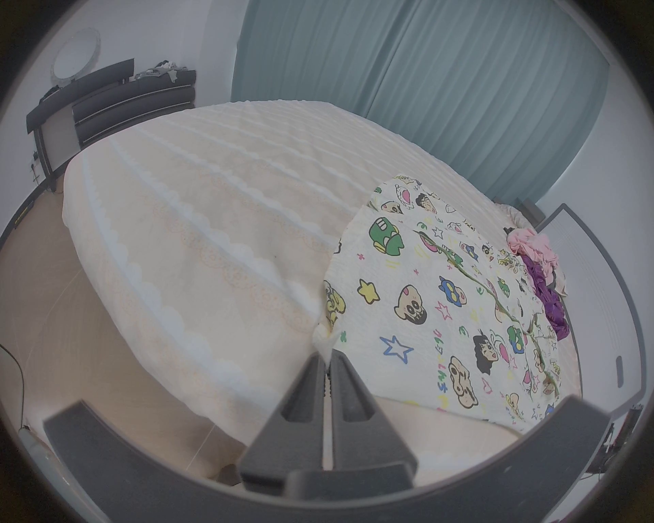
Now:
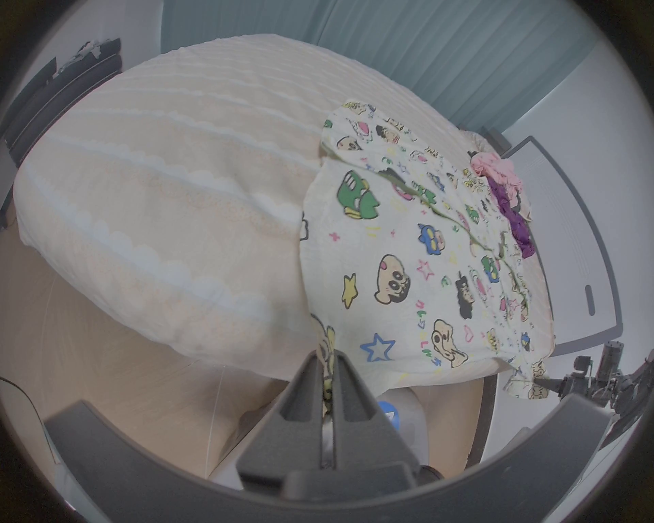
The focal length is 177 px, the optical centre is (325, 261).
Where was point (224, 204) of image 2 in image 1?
[259, 288]
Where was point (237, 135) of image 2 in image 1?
[284, 211]
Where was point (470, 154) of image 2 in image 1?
[506, 231]
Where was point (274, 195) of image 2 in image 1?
[309, 286]
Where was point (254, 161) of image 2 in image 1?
[296, 244]
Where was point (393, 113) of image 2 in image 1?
[433, 190]
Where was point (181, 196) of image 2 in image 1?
[219, 268]
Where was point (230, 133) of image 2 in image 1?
[278, 208]
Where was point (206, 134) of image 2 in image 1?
[255, 204]
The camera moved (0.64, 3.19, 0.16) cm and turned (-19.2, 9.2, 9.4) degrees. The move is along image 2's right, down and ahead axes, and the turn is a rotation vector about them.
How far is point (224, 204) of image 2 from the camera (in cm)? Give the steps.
Match in image 1: (259, 288)
Lens distortion: too large to triangulate
Depth by eye: about 12.1 cm
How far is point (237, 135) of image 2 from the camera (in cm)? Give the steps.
Match in image 1: (284, 211)
Lens distortion: too large to triangulate
Depth by eye: about 15.6 cm
